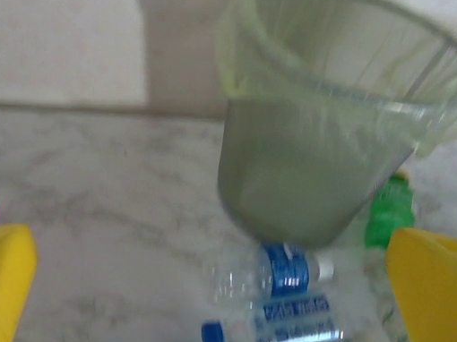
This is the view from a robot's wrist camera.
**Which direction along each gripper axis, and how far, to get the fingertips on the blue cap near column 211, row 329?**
right 1 millimeter, down 286 millimeters, forward 150 millimeters

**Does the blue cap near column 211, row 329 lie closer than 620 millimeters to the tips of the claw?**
yes

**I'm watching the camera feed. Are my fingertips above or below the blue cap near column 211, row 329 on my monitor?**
above

